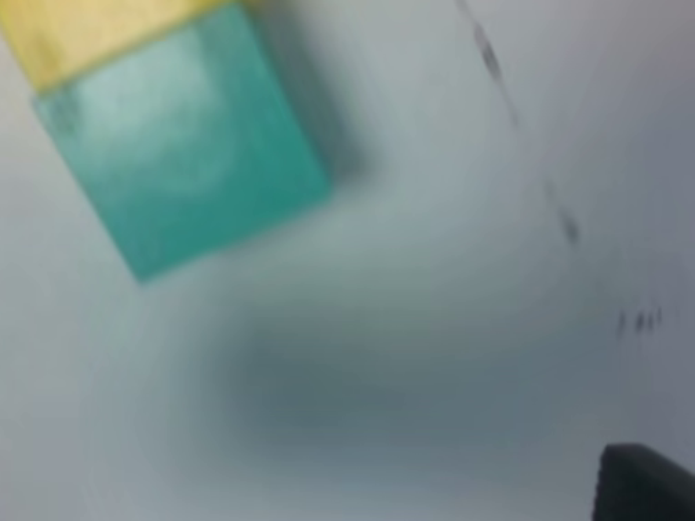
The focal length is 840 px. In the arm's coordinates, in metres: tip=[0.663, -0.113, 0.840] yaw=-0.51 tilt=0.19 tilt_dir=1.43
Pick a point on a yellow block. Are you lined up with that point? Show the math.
Yellow block: at (71, 11)
Going straight down, the gripper lands at: (279, 345)
Gap right in the picture: about -0.035 m
Gap up in the picture: about 0.070 m
Picture right, in the arm's axes = (cos(yaw), sin(yaw)) = (cos(-0.51), sin(-0.51)) = (0.873, -0.488)
Picture up, in the arm's axes = (-sin(yaw), cos(yaw)) = (0.488, 0.873)
Move = gap right * picture right + gap up * picture up = -0.035 * (0.873, -0.488) + 0.070 * (0.488, 0.873) = (0.004, 0.078) m
Goal = tip + move = (0.663, -0.113) + (0.004, 0.078) = (0.667, -0.035) m
Length of the move = sqrt(0.004^2 + 0.078^2) = 0.078 m
Lined up (within 0.02 m)? 0.078 >= 0.02, so no
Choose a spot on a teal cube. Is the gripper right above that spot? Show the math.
Teal cube: at (181, 139)
Going straight down, the gripper lands at: (279, 345)
Gap right in the picture: about -0.018 m
Gap up in the picture: about 0.048 m
Picture right, in the arm's axes = (cos(yaw), sin(yaw)) = (cos(-0.51), sin(-0.51)) = (0.873, -0.488)
Picture up, in the arm's axes = (-sin(yaw), cos(yaw)) = (0.488, 0.873)
Move = gap right * picture right + gap up * picture up = -0.018 * (0.873, -0.488) + 0.048 * (0.488, 0.873) = (0.008, 0.051) m
Goal = tip + move = (0.663, -0.113) + (0.008, 0.051) = (0.671, -0.062) m
Length of the move = sqrt(0.008^2 + 0.051^2) = 0.052 m
Lined up (within 0.02 m)? 0.052 >= 0.02, so no
